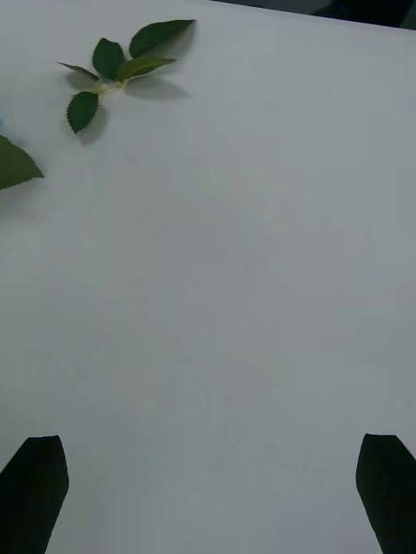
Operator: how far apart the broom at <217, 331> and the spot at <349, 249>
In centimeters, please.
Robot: This image doesn't seem to have a broom in it.
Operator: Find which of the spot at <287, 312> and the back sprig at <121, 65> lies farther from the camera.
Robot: the back sprig at <121, 65>
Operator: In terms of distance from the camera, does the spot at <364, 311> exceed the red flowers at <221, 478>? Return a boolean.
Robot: This photo doesn't show any red flowers.
